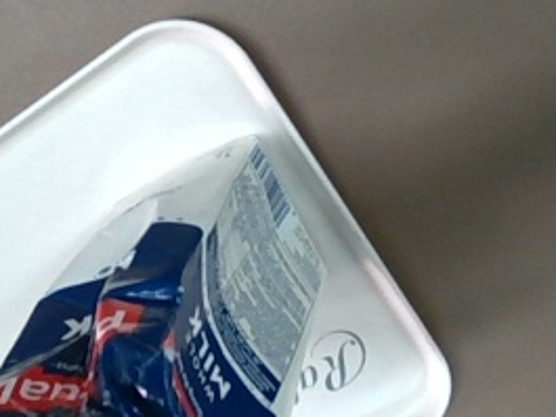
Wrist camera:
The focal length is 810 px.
> How distant is the spot at (462, 191) from the spot at (116, 34)?
A: 31 centimetres
B: 62 centimetres
C: 16 centimetres
C
> In the actual world, the spot at (521, 166) is how far from the spot at (61, 390)?
A: 35 centimetres
B: 23 centimetres
C: 15 centimetres
B
> Find the distance between the spot at (454, 361) and the camera.
A: 25 centimetres
B: 17 centimetres
C: 12 centimetres
D: 37 centimetres
D
> The spot at (116, 34) or the spot at (61, 390): which one is farther away from the camera?
A: the spot at (116, 34)
B: the spot at (61, 390)
A
> Estimate how far the spot at (433, 168) lies from the spot at (464, 254) in the physical scene.
4 centimetres
> Along the viewing direction, how far away is the spot at (464, 254)?
A: 77 centimetres
B: 36 centimetres
B
